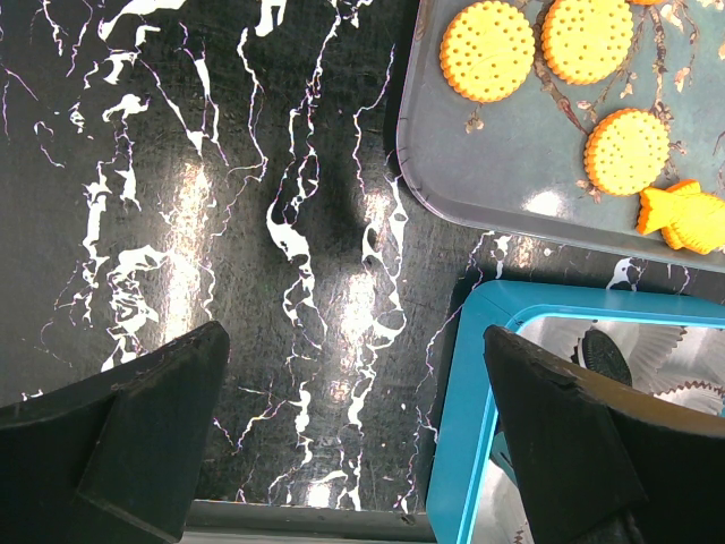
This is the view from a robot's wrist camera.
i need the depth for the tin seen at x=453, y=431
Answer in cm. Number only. 27
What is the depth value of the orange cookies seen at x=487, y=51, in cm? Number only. 22
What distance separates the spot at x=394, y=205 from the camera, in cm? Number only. 25
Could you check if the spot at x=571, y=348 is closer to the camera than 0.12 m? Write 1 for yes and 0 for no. 0
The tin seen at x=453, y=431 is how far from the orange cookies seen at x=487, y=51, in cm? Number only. 21
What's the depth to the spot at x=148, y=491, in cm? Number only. 9
